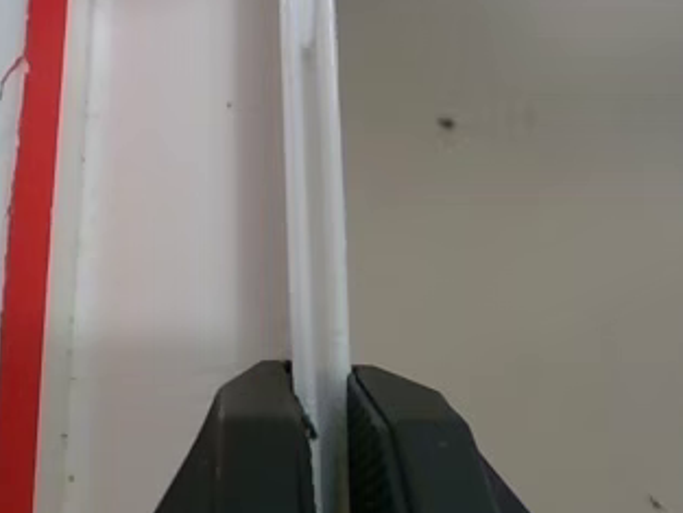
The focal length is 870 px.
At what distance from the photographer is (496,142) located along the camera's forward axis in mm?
165

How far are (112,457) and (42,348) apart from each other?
1.9 cm

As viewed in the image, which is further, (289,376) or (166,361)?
(166,361)

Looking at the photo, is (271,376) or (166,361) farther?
(166,361)

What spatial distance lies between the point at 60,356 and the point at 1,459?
0.65 inches

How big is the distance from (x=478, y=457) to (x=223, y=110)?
8.0 centimetres

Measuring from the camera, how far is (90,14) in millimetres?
145

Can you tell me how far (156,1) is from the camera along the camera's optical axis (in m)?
0.147

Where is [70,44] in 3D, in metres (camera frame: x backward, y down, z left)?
(-0.141, -0.035, 0.045)

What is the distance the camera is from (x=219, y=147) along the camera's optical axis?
0.438 ft

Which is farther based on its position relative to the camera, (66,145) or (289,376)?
(66,145)

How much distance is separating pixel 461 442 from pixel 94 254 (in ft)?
0.236

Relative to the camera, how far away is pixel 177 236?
127 mm

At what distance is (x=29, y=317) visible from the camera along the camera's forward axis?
119mm

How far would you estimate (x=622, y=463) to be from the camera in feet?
0.438

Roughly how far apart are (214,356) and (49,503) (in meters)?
0.030

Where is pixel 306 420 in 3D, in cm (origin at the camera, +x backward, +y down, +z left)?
(-8.3, 1.6, 0.3)

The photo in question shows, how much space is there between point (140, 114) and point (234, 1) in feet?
0.083

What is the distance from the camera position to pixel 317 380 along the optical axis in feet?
0.292

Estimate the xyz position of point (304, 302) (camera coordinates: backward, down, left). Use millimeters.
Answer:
(-95, 5, 4)

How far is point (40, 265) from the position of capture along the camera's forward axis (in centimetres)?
12.3
